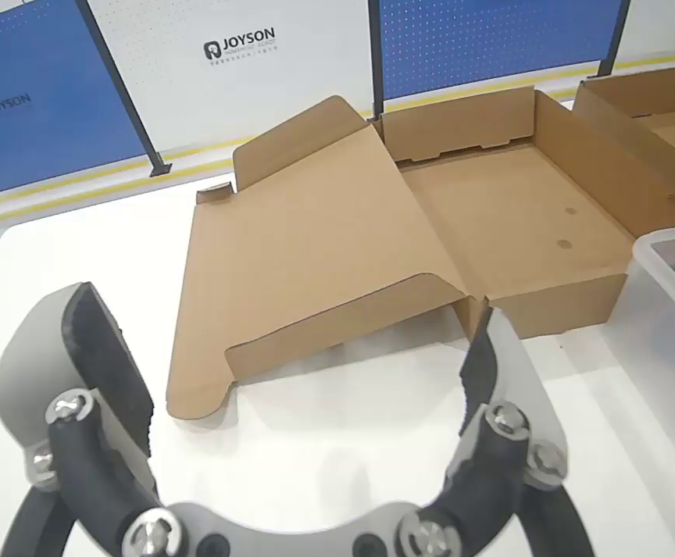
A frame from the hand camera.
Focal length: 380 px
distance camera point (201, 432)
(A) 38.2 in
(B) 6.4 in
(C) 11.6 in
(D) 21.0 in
C
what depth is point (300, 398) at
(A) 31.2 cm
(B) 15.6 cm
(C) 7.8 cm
A
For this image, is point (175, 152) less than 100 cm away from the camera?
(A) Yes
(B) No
B
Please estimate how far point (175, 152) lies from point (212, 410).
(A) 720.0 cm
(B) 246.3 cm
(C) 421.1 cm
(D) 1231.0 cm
B
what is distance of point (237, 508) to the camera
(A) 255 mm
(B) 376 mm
A
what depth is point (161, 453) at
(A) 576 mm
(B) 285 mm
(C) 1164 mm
B
